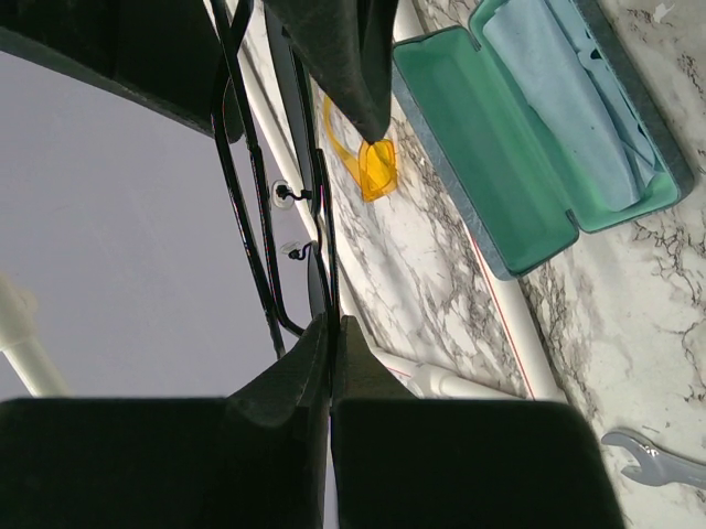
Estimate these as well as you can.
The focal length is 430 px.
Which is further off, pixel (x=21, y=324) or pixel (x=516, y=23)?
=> pixel (x=21, y=324)
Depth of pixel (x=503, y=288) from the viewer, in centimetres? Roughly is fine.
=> 36 centimeters
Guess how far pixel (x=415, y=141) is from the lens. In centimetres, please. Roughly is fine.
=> 41 centimeters
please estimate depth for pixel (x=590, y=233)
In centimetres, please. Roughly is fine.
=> 27 centimeters
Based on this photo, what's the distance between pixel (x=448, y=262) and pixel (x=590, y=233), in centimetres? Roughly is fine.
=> 19 centimeters
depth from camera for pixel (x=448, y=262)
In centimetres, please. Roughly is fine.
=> 45 centimeters
